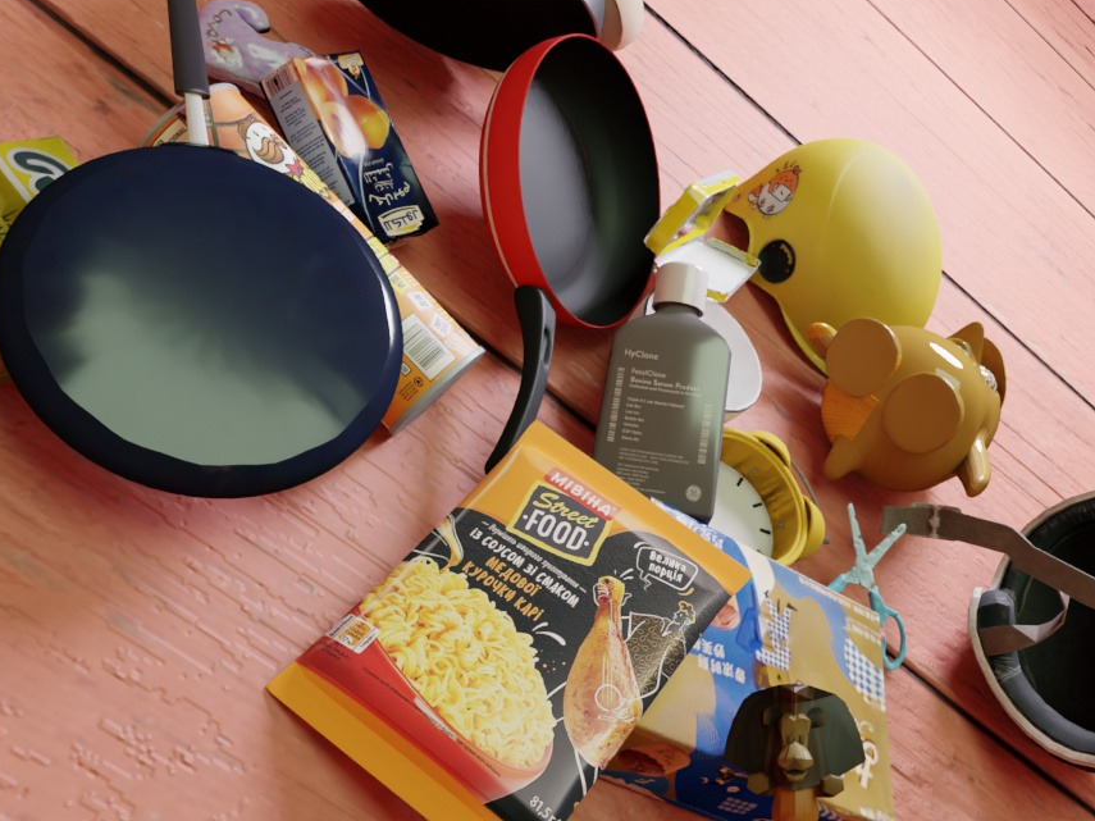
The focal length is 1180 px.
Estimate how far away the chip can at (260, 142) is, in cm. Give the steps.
Opposite edges: (170, 108), (439, 395)
Actual size across the line of sight ≈ 23.3 cm
Apparent size = √((439 − 170)² + (395 − 108)²) = 393 px
Depth = focal length × actual size ÷ apparent size = 1180 × 23.3 ÷ 393 = 70.0 cm
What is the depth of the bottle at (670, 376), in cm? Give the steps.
Opposite edges: (678, 261), (652, 498)
Actual size across the line of sight ≈ 16.0 cm
Apparent size = √((678 − 652)² + (498 − 261)²) = 238 px
Depth = focal length × actual size ÷ apparent size = 1180 × 16.0 ÷ 238 = 79.3 cm
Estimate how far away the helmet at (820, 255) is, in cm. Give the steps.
Opposite edges: (814, 141), (897, 325)
Actual size across the line of sight ≈ 18.9 cm
Apparent size = √((897 − 814)² + (325 − 141)²) = 202 px
Depth = focal length × actual size ÷ apparent size = 1180 × 18.9 ÷ 202 = 110.4 cm
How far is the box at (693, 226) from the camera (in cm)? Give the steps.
Opposite edges: (739, 177), (656, 269)
Actual size across the line of sight ≈ 10.0 cm
Apparent size = √((739 − 656)² + (269 − 177)²) = 124 px
Depth = focal length × actual size ÷ apparent size = 1180 × 10.0 ÷ 124 = 95.2 cm
